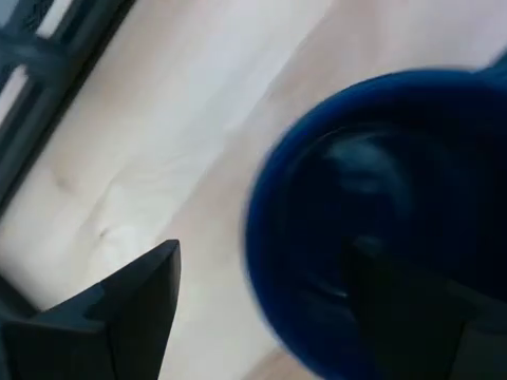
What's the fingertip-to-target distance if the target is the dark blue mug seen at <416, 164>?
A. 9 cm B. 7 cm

A

